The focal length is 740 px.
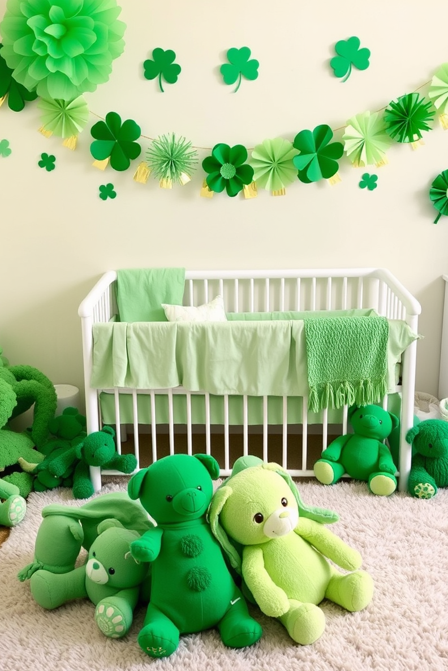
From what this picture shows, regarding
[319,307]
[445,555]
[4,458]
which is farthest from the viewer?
[319,307]

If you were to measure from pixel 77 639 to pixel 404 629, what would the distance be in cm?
79

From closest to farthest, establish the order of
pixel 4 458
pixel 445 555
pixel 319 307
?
pixel 445 555
pixel 4 458
pixel 319 307

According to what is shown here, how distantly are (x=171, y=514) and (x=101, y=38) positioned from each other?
175cm

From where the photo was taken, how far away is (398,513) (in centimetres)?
239

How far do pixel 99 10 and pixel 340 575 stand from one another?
2.04 metres

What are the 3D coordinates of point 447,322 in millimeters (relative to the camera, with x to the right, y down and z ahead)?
(911, -52, 3019)

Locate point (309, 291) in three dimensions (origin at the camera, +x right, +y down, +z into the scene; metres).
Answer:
(0.35, -0.18, 3.05)

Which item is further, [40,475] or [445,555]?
[40,475]

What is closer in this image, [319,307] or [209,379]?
[209,379]

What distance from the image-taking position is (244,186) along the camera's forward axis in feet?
9.63

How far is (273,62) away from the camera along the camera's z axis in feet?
9.36

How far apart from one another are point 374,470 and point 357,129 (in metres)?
1.30

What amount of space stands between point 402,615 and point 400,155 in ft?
5.90

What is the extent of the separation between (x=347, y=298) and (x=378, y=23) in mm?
1072

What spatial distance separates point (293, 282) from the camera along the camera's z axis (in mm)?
3040

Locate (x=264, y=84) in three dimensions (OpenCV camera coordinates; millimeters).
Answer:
(158, -985, 2874)

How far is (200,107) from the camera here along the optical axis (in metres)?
2.89

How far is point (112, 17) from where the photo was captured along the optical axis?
262cm

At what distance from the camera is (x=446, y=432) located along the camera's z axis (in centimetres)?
252

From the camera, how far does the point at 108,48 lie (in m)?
2.65

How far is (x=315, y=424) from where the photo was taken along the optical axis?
122 inches

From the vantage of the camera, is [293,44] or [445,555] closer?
[445,555]
